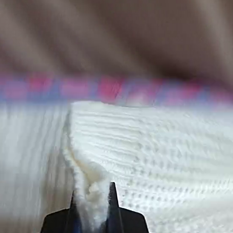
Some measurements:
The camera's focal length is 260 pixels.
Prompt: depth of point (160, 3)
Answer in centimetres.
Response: 27.0 centimetres.

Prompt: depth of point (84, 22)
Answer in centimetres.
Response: 29.0 centimetres.

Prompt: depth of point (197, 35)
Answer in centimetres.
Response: 29.5 centimetres.

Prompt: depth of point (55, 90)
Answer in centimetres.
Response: 27.0 centimetres.

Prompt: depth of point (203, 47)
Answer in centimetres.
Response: 30.6 centimetres.

